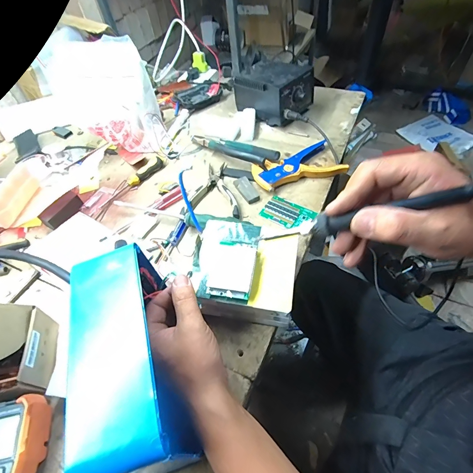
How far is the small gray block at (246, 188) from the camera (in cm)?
53.6
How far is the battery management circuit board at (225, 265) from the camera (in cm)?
38.3
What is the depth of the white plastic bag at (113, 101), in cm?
59.1
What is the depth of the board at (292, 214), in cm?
50.0
